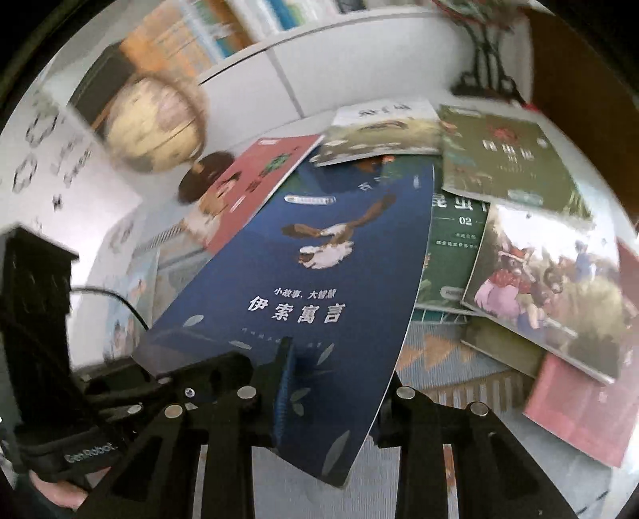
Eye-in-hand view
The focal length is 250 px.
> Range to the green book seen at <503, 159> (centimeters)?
Roughly 18.1cm.
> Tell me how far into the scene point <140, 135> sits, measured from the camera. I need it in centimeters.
Roughly 22.5cm.
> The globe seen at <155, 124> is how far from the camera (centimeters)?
Roughly 22.7cm.
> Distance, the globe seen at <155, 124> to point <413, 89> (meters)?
Roughly 0.442m.
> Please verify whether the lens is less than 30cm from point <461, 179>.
Yes.
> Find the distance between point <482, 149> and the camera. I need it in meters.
Roughly 0.195m.
